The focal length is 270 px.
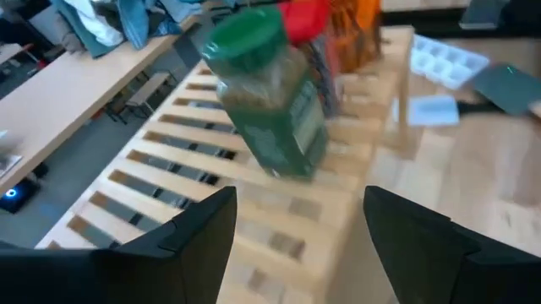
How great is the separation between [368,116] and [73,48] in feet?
5.32

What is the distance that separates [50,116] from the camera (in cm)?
97.3

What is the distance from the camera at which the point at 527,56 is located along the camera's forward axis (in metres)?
0.42

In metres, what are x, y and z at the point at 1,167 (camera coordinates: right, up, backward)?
(-0.803, -0.036, -0.800)

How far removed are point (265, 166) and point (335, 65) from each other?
0.10m

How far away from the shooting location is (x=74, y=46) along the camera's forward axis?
1333 millimetres

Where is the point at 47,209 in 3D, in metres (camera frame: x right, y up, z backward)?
(-1.790, -0.425, -2.149)

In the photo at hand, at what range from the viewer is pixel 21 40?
2743mm

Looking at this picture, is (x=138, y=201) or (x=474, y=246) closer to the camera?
(x=474, y=246)

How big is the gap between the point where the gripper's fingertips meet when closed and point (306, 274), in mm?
79

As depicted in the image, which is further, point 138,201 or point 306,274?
point 138,201

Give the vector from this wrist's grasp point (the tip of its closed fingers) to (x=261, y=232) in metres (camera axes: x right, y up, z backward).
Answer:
(-0.018, -0.035, -0.082)

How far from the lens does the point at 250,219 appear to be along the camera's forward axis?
0.20 m

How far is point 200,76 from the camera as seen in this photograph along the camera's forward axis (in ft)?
1.18

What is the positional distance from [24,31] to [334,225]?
3856 mm

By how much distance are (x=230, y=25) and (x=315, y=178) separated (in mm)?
119

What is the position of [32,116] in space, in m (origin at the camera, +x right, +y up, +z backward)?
(-0.910, 0.146, -1.023)

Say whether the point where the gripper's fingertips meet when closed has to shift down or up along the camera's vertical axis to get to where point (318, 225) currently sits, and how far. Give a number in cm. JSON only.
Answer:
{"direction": "down", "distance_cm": 2.8}

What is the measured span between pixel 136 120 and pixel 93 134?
0.52 metres

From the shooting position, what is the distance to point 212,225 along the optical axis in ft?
0.25

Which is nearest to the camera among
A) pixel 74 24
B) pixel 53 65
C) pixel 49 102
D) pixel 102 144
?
pixel 49 102

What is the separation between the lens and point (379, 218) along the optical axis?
9.3 cm

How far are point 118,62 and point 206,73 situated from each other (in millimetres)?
955

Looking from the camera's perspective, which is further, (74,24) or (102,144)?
(102,144)

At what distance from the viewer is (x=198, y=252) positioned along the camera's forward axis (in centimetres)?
6.6

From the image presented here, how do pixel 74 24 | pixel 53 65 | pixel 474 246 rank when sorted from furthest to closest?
pixel 53 65 > pixel 74 24 > pixel 474 246

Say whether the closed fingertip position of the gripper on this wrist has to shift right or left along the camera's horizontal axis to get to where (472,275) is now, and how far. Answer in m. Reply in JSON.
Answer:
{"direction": "right", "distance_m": 0.030}
